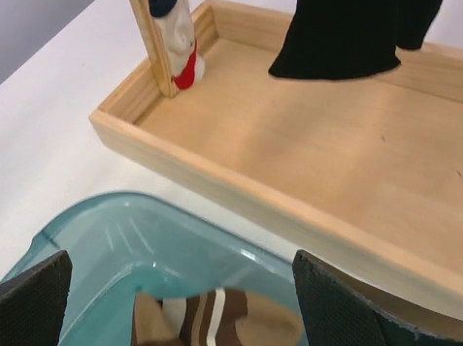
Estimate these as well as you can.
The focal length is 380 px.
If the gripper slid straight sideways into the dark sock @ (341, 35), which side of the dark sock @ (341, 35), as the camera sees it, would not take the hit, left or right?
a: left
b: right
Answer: b: right
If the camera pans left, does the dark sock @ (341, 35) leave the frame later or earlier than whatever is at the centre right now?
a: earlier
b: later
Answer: a: earlier
